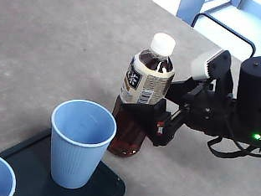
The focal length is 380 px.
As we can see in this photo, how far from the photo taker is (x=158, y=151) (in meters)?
0.662

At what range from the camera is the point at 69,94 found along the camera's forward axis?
0.707 m

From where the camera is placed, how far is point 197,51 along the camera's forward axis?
0.992 meters

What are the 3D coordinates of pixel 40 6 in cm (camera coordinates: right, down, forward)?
(-20.9, -21.3, 91.5)

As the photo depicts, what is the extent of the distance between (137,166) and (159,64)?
188 mm

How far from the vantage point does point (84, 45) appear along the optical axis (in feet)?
2.779

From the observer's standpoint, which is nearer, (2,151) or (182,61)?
(2,151)

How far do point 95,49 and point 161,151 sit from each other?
0.305 m

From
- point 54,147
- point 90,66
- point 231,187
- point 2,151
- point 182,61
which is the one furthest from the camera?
point 182,61

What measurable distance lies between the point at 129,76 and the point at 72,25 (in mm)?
401

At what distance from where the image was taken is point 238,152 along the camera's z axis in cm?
55.8

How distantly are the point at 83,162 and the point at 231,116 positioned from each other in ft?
0.676

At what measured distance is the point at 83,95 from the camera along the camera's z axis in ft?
2.358

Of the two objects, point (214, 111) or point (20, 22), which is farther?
point (20, 22)

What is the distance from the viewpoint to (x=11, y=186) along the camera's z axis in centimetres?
39.1

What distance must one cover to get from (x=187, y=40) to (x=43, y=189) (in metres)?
0.631

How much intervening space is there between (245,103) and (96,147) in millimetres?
195

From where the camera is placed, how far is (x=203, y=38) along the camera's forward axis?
1064mm

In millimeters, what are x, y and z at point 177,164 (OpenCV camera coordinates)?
(82, 116, 650)

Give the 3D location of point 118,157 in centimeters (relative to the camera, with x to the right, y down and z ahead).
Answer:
(-2.0, 9.9, 62.1)

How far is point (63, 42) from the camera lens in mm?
831

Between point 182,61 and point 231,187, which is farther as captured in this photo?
point 182,61

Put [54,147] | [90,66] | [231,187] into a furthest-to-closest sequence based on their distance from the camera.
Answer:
[90,66], [231,187], [54,147]
